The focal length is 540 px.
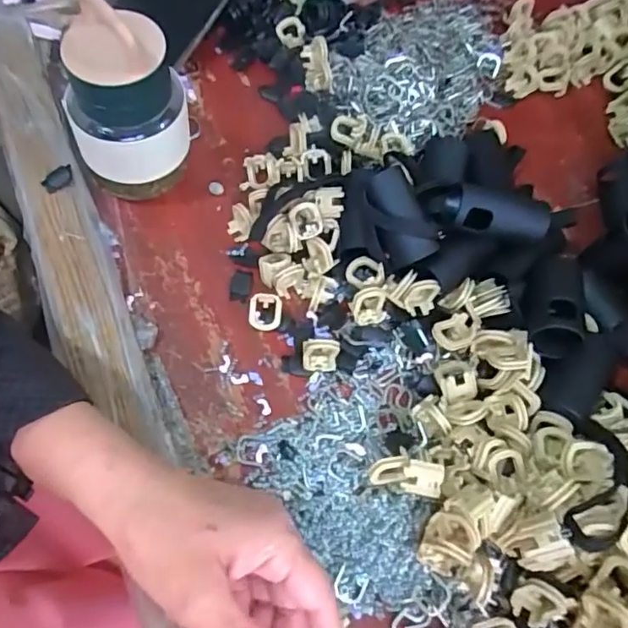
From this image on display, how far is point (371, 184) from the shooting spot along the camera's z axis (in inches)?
13.16

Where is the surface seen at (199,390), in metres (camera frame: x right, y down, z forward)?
(-0.076, 0.049, 0.342)

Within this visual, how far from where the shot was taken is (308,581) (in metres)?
0.23

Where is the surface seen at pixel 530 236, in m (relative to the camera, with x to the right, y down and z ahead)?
(0.139, -0.051, 0.367)

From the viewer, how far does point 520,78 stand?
47.3cm

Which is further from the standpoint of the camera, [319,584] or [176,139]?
[176,139]

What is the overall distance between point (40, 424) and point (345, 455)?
0.17 metres

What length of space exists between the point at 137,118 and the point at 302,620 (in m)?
0.29

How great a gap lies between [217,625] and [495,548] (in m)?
0.17

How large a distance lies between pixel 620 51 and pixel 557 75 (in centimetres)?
6.0

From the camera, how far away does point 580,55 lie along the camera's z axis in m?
0.48

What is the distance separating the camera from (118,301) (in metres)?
0.34

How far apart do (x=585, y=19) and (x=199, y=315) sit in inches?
16.61

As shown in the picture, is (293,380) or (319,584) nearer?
(319,584)

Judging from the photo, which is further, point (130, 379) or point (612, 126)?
point (612, 126)

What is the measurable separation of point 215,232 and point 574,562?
0.976 ft

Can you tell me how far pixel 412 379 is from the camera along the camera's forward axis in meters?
0.36

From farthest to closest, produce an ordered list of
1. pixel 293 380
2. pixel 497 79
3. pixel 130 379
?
1. pixel 497 79
2. pixel 293 380
3. pixel 130 379

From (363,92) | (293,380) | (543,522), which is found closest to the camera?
(543,522)

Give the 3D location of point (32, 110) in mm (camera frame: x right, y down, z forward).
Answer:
(-213, -154, 386)

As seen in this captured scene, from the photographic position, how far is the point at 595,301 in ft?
1.20

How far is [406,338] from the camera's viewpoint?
1.199ft

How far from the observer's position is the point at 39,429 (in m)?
0.23
